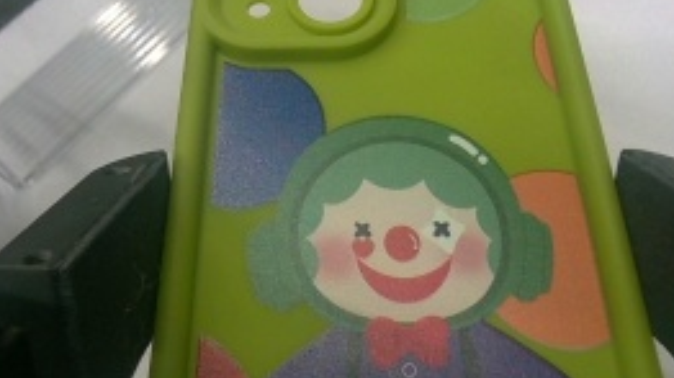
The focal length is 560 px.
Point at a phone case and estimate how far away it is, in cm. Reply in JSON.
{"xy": [402, 356], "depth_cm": 7.6}
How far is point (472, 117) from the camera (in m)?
0.092
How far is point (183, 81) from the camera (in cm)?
9.4
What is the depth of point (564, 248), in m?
0.082
